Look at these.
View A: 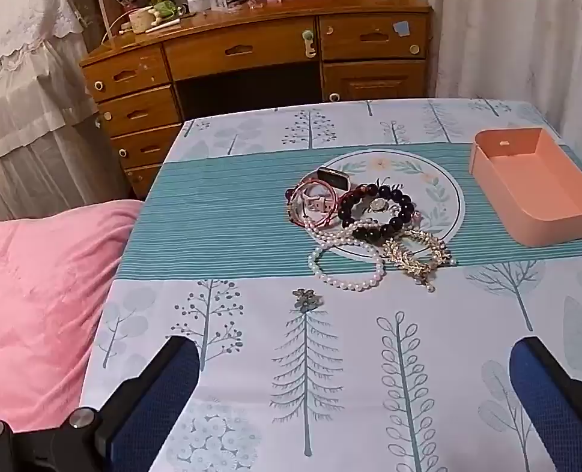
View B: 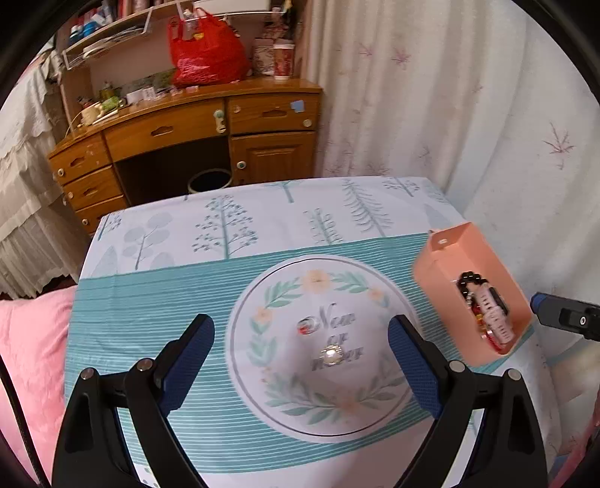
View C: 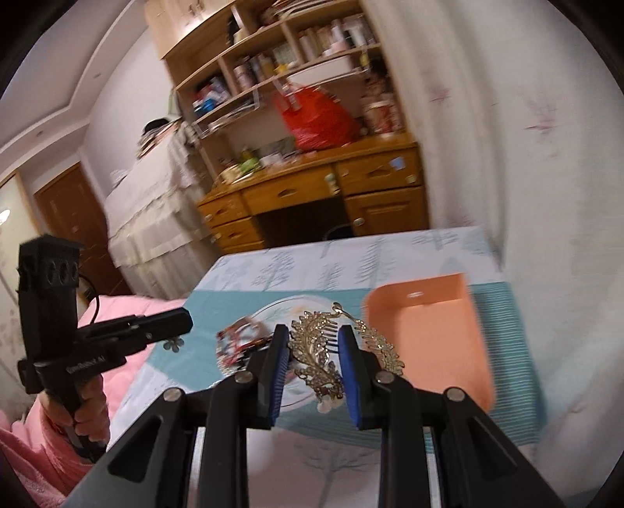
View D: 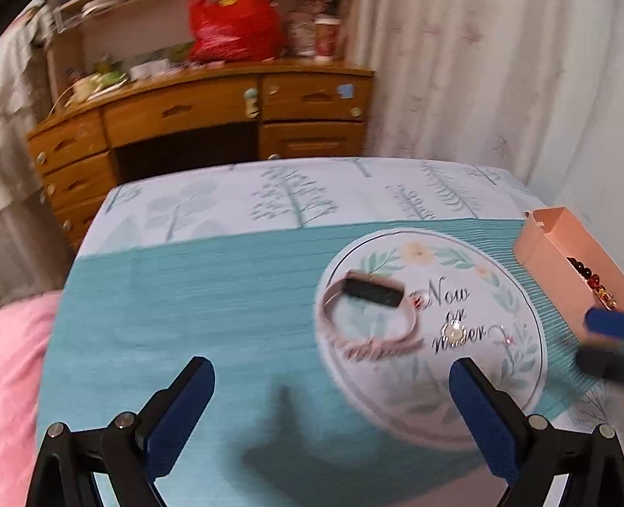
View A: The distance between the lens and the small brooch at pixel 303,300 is 36 centimeters.
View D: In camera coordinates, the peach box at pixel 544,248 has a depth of 22 centimeters.
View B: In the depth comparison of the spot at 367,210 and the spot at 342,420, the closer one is the spot at 342,420.
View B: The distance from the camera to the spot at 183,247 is 27 centimeters.
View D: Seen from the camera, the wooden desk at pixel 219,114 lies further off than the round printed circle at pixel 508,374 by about 58 centimeters.
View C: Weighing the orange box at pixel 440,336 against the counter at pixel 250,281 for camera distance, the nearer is the orange box.
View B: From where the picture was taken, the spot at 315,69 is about 71 centimeters away.
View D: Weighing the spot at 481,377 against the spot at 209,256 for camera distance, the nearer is the spot at 481,377.
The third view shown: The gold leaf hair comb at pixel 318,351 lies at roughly 12 centimeters from the camera.
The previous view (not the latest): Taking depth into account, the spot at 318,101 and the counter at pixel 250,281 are 87 centimeters apart.
